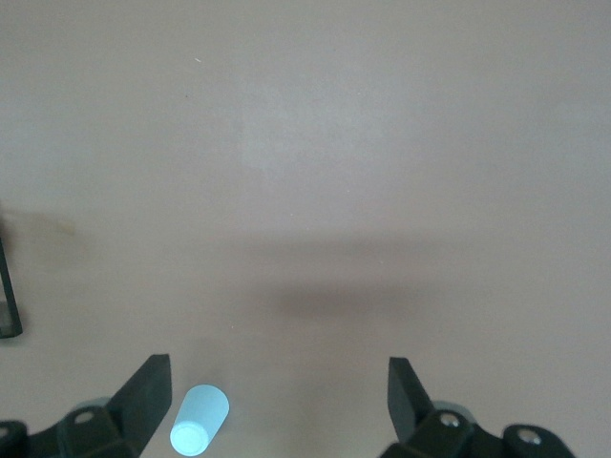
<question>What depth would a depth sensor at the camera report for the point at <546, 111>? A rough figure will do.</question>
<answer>52 cm</answer>
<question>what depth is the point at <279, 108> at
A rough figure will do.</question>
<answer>53 cm</answer>
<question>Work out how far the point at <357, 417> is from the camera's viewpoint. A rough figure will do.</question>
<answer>60 cm</answer>
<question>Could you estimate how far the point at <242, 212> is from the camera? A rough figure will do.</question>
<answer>56 cm</answer>
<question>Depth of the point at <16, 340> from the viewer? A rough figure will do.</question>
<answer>61 cm</answer>
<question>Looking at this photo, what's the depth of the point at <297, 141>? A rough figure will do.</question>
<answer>54 cm</answer>
